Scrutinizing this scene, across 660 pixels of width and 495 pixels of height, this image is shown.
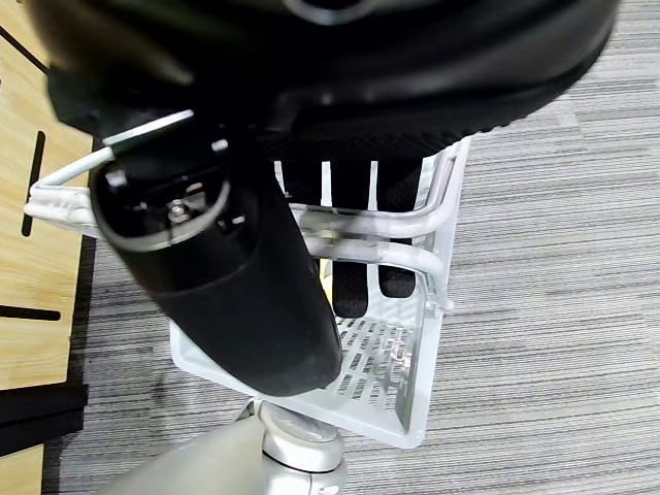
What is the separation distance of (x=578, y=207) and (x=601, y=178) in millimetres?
95

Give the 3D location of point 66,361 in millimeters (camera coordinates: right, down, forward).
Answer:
(-475, 187, 562)

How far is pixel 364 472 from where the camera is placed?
561mm

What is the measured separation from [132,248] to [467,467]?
68.7 centimetres

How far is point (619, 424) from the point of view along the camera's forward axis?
557mm

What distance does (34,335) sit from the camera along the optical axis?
509mm

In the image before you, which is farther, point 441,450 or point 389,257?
point 441,450

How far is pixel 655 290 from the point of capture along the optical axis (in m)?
0.614

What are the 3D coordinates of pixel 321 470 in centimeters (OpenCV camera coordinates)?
(-0.6, 16.8, 24.6)

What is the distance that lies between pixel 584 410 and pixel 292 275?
743 mm

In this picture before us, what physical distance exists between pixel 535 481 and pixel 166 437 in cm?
67.8

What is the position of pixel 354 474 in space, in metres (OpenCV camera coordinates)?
(0.046, 0.391, 0.561)

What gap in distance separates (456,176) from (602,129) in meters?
0.887

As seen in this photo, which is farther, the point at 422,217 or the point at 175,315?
the point at 422,217

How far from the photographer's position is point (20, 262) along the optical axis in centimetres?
50.3

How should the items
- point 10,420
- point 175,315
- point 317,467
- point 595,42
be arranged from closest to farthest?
point 595,42 < point 175,315 < point 317,467 < point 10,420

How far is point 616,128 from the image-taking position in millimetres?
715

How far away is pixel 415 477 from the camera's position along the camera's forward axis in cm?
55.5

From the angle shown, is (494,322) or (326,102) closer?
(326,102)

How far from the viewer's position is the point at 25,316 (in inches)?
19.62

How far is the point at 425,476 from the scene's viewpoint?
0.555m

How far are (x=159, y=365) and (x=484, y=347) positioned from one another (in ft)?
2.124

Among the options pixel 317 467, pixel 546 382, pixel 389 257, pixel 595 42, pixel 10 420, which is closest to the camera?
pixel 595 42
